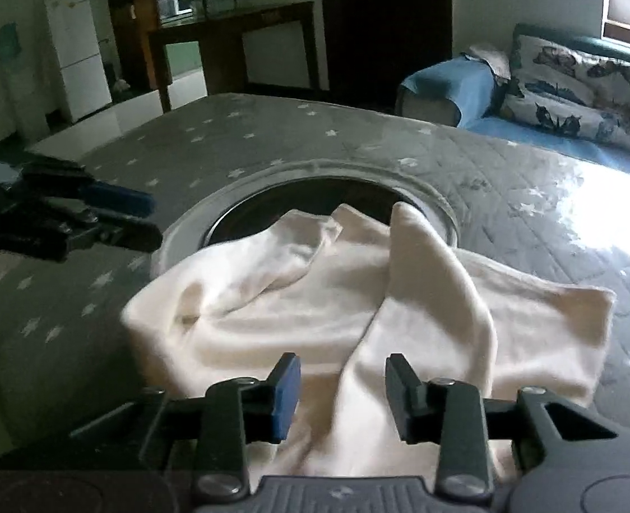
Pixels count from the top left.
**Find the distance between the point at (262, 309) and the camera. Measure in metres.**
0.34 metres.

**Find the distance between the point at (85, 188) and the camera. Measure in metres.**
0.27 metres.

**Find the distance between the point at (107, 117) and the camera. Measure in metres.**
3.70 metres.

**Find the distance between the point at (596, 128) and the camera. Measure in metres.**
1.28 metres.

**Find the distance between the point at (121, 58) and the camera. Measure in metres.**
4.13 metres.

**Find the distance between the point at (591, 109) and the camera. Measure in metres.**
1.32 metres.

